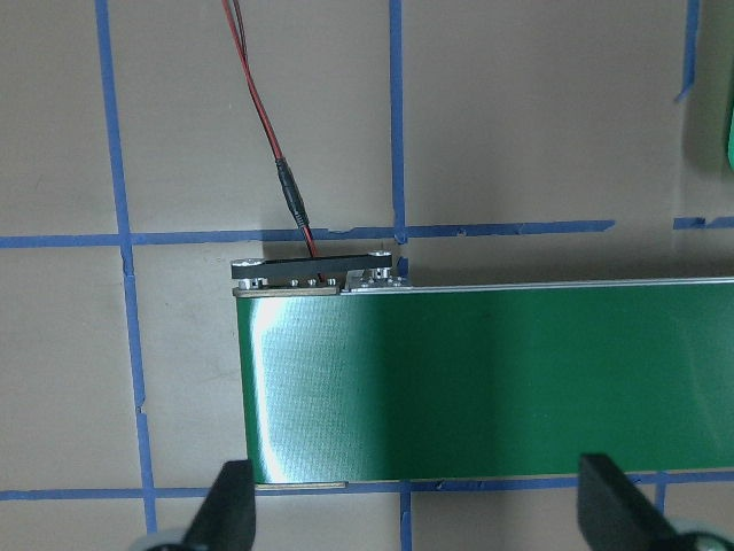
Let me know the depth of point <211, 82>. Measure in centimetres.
44.3cm

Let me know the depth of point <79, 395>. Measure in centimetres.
48.6cm

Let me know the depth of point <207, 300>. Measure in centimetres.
47.2cm

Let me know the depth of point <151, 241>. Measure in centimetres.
46.4cm

